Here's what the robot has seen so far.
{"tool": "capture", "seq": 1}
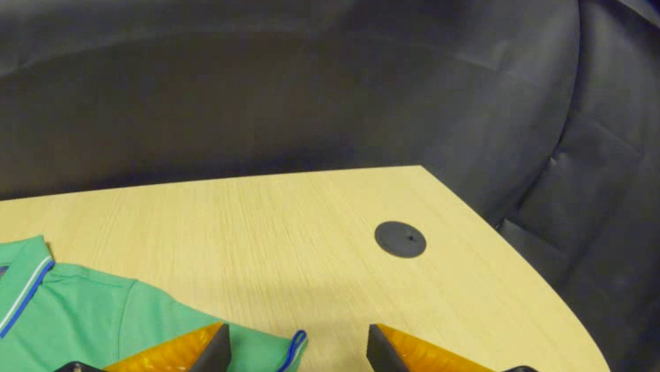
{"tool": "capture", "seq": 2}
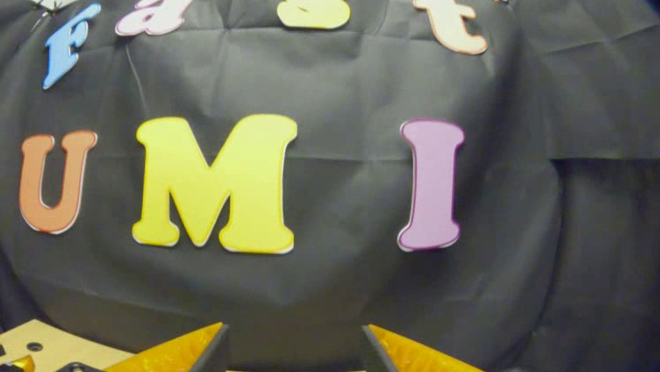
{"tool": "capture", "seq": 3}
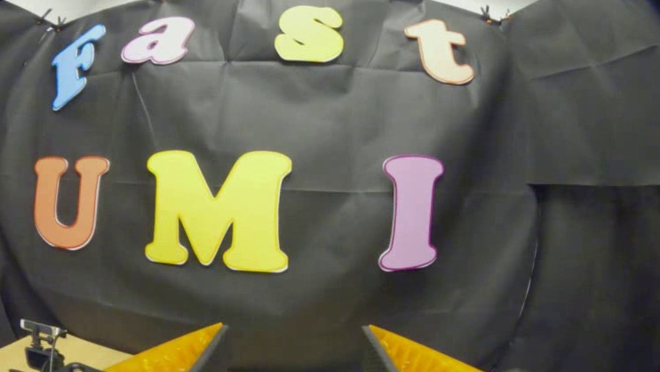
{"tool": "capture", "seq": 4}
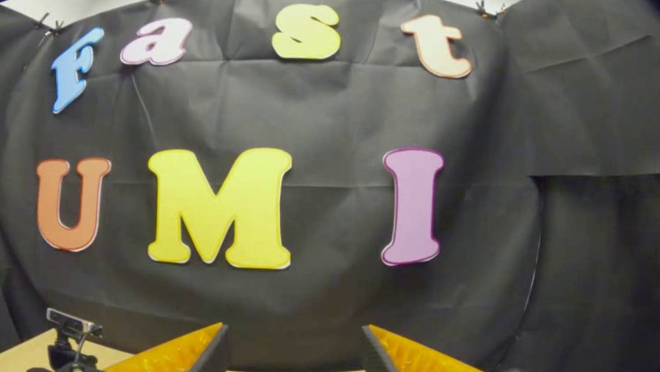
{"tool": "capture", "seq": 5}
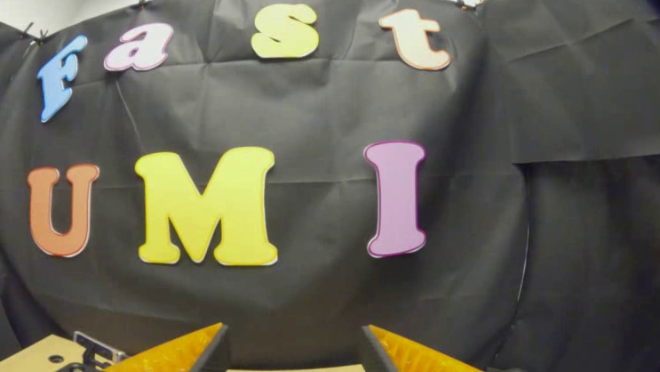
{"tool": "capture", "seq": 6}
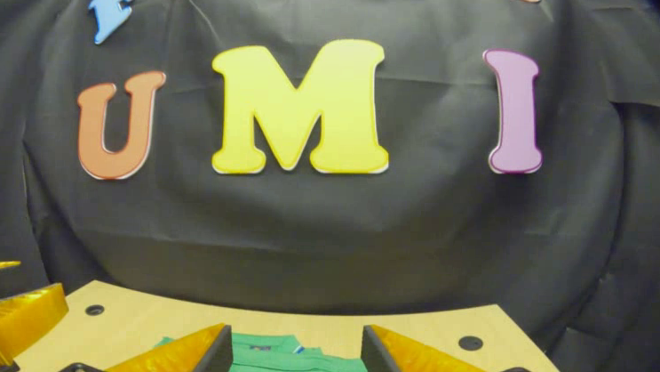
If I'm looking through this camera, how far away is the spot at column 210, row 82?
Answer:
55.0 cm.
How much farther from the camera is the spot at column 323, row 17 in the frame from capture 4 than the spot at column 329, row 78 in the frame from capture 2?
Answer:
13.6 cm.
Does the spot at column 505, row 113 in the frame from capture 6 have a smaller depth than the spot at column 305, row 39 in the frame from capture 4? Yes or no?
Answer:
Yes.
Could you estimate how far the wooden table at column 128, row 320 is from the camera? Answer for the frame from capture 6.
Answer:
44.1 cm.
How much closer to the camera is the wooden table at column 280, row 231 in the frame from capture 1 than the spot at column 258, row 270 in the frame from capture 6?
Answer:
31.0 cm.
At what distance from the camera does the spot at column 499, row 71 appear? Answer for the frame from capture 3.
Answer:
75.0 cm.
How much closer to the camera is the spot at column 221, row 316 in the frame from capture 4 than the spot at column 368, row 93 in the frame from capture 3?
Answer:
14.4 cm.
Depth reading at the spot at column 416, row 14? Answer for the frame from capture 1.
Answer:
27.6 cm.
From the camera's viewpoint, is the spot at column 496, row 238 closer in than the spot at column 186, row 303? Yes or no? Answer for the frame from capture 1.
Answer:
No.
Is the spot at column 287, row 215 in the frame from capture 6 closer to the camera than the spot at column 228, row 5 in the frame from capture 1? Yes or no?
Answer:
No.
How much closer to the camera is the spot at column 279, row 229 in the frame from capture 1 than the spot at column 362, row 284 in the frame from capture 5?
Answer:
39.3 cm.
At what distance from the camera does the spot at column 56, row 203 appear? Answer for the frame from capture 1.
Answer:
20.8 cm.
